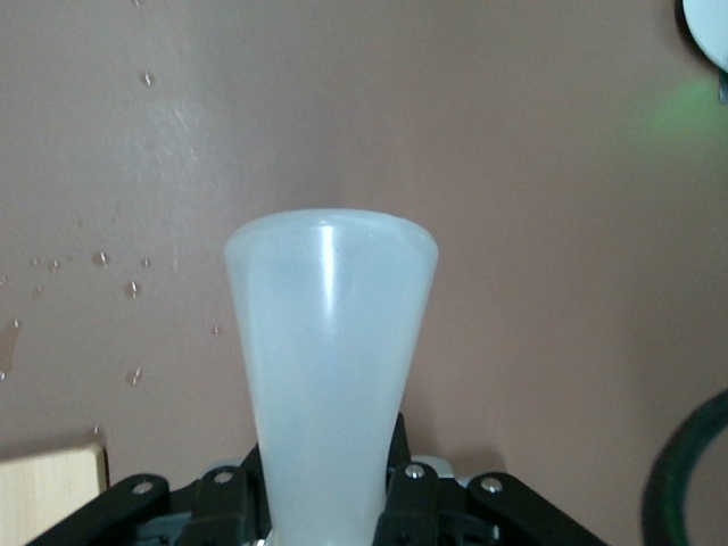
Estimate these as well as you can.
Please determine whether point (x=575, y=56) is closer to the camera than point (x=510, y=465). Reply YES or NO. NO
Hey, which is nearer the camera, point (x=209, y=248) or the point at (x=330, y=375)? the point at (x=330, y=375)
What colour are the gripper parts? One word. Black
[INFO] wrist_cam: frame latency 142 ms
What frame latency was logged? The logged frame latency was 142 ms.
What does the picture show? A tapered, translucent whitish object sits between black gripper parts above a brownish surface with droplets, with a pale wooden piece at the lower left and a dark curved object at the right.
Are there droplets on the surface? Yes, there are several droplets on the left side of the surface.
